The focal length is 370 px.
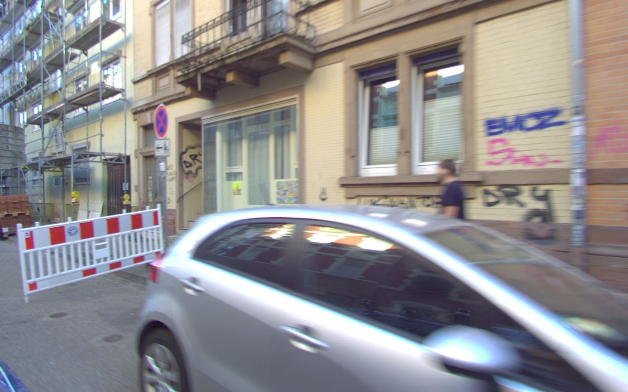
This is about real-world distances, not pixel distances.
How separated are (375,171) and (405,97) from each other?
1.32 m

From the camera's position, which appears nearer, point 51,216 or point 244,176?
point 244,176

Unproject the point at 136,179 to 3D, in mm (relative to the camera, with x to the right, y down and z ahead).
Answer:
(-5667, -500, 11644)

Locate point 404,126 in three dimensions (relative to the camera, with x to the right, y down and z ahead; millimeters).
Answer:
(1433, -1074, 5948)

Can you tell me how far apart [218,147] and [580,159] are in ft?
27.3

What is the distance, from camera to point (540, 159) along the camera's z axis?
4881mm

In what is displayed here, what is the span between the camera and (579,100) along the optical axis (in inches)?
181

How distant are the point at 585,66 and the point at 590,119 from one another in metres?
0.61

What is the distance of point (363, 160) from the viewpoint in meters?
6.69

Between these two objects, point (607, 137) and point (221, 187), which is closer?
point (607, 137)

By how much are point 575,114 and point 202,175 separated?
28.9ft

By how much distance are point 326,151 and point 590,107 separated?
387 cm

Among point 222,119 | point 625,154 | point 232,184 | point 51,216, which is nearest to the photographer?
point 625,154

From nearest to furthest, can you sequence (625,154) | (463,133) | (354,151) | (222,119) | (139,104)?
(625,154) → (463,133) → (354,151) → (222,119) → (139,104)

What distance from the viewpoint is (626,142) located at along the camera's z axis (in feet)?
14.4

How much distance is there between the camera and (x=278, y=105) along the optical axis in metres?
7.68

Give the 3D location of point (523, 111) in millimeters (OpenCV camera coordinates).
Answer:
(2727, -1078, 4976)

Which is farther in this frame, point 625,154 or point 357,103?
point 357,103

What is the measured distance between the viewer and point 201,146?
10631mm

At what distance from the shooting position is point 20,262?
807 cm

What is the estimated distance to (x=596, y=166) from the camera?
4539 mm

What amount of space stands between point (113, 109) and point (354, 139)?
32.8 ft

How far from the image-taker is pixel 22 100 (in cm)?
1972
